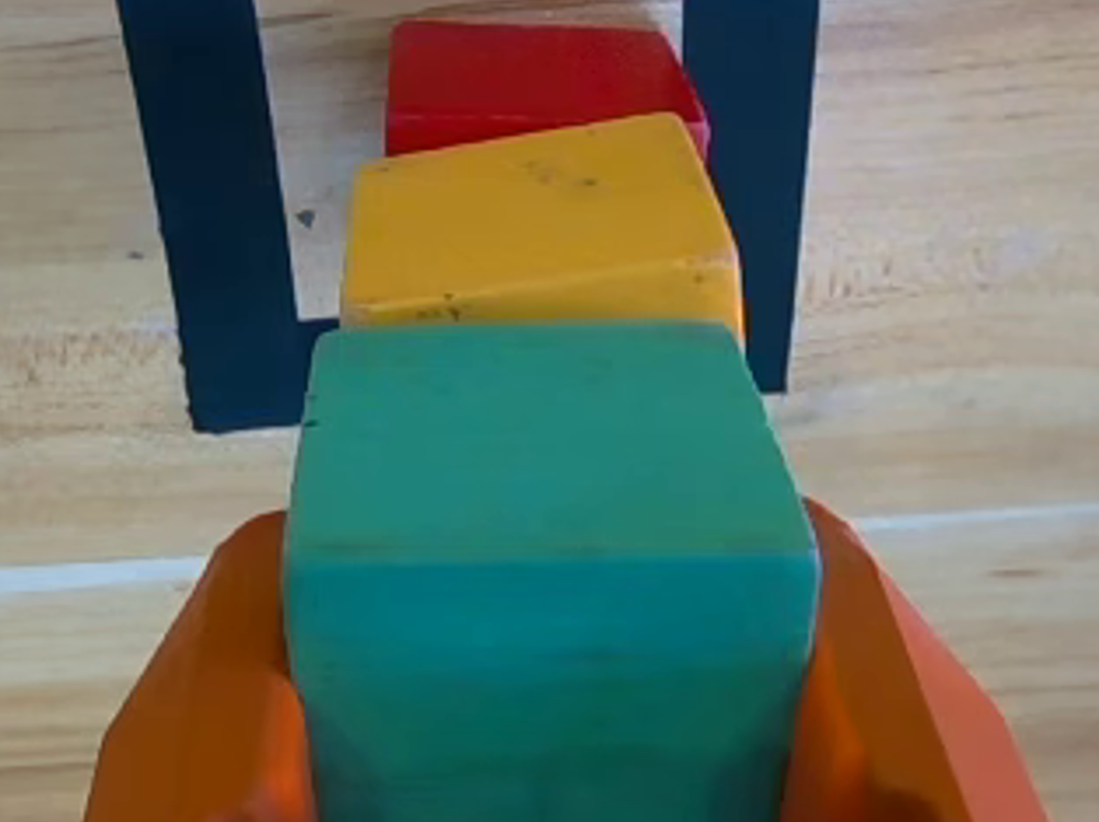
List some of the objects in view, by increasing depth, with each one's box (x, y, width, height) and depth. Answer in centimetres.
1. yellow block: [340, 115, 406, 221]; 14.4 cm
2. red block: [385, 21, 325, 140]; 18.0 cm

